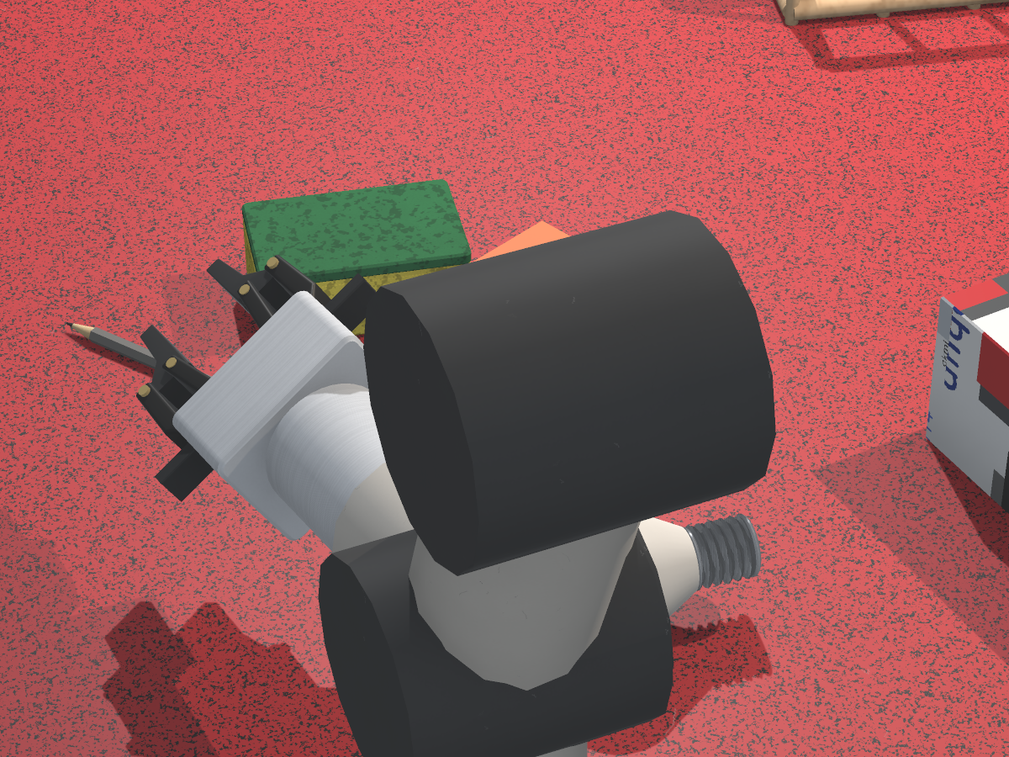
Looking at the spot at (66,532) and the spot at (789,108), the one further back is the spot at (789,108).
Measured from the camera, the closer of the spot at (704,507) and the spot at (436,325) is the spot at (436,325).
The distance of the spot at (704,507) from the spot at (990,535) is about 11.6 centimetres.
